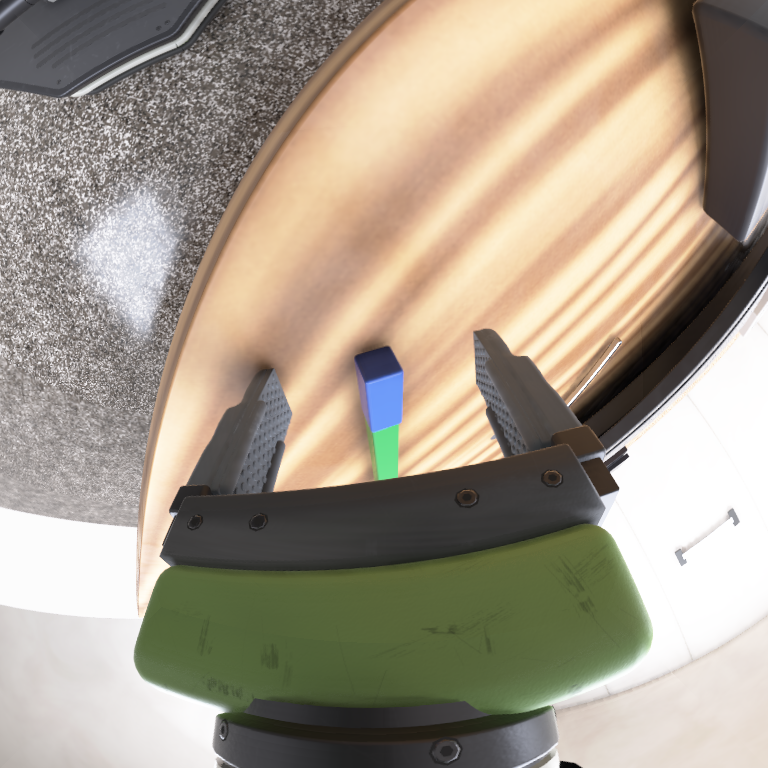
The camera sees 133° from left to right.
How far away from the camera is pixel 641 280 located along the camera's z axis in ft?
0.714

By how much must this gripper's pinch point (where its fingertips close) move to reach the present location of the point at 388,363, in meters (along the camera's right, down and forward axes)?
(0.006, -0.006, 0.008)

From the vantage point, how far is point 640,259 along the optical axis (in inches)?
7.62

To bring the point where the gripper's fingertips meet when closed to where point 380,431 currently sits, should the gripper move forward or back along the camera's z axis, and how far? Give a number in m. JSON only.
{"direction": "forward", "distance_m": 0.046}

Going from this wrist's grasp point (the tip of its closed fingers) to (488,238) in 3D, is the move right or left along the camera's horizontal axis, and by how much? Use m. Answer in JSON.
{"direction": "right", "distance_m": 0.052}

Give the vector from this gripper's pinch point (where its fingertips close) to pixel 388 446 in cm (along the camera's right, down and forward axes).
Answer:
(0.7, 4.7, 6.6)

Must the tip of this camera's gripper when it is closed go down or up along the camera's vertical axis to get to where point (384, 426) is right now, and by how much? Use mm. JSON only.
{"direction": "down", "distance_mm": 29}

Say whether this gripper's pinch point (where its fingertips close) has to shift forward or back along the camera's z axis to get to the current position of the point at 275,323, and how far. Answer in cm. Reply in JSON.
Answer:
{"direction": "back", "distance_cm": 2.0}

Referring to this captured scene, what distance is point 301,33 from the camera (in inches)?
16.08

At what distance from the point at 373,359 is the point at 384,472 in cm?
12.2

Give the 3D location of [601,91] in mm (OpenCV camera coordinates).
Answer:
(100, -134, 84)

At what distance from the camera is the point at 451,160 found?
4.03 inches

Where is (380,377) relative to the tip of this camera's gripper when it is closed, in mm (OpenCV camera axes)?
(2, 1, 3)

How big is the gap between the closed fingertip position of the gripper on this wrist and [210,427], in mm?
99

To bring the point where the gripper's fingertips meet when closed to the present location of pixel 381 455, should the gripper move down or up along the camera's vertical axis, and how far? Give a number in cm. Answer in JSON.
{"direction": "down", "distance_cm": 5.4}

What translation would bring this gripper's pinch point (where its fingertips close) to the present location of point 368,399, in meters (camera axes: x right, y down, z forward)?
(-0.004, 0.012, 0.013)

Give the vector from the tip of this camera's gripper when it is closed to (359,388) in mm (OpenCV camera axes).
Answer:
(-10, 7, 29)

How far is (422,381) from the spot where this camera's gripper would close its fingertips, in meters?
0.061

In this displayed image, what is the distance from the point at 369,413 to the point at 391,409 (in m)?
0.013

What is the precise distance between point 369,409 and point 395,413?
19 mm
